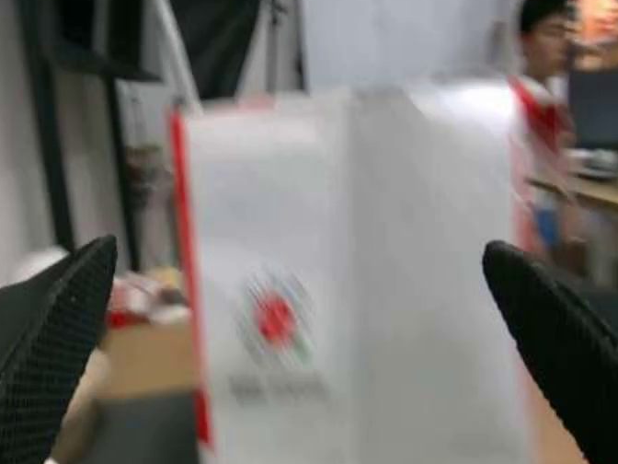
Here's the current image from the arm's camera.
From the bag seen at (x=331, y=312) to the spot at pixel (x=427, y=285) it is 2 inches.
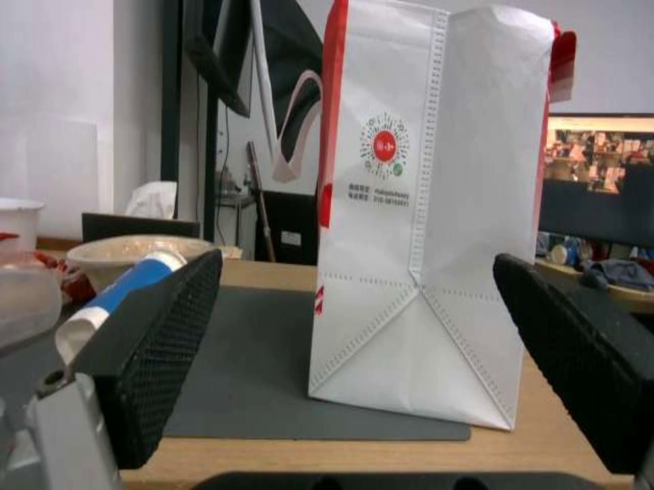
From the spot at pixel (x=278, y=210) to the food delivery bag seen at (x=429, y=237) it is 103 inches.
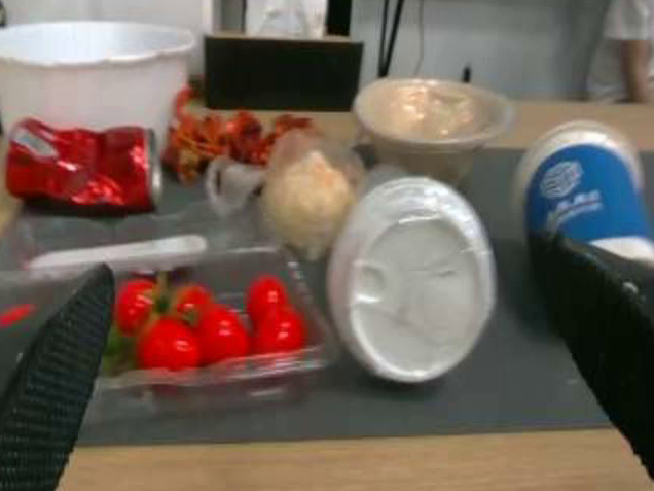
From the spot at pixel (x=627, y=69) to the tipped white-lidded cup seen at (x=410, y=276) it is 80 inches.
